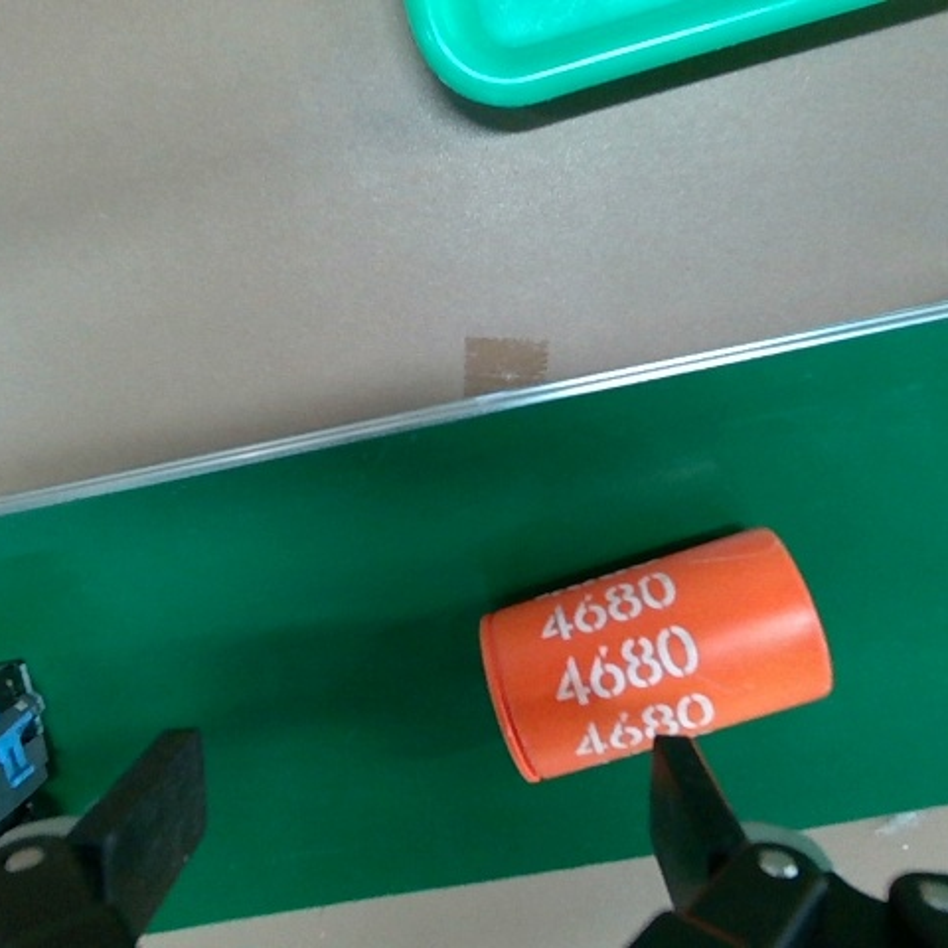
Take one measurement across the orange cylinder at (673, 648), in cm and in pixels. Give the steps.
True span: about 8.2 cm
Endpoints: (494, 705), (812, 605)
Apparent span = sqrt((812 - 494)^2 + (705 - 605)^2) = 333 px
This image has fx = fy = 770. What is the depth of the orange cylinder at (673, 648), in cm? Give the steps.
Distance = focal length * true span / apparent span = 770 * 8.2 / 333 = 19.0 cm
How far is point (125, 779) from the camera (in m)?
0.13
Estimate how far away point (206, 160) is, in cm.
25.7
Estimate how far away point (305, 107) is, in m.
0.25
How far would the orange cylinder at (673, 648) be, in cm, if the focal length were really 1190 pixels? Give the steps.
Distance = focal length * true span / apparent span = 1190 * 8.2 / 333 = 29.3 cm
